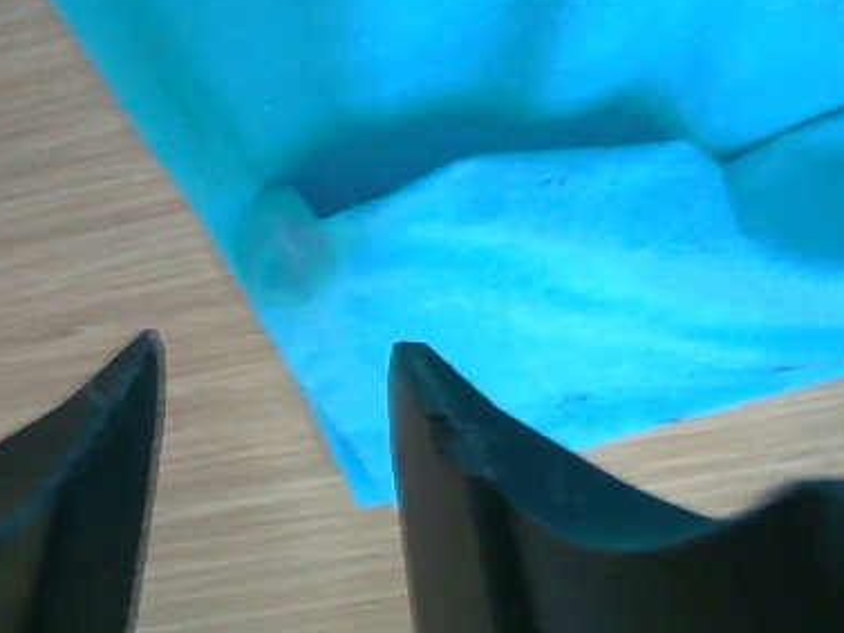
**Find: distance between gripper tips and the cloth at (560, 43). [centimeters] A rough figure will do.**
Roughly 8 centimeters

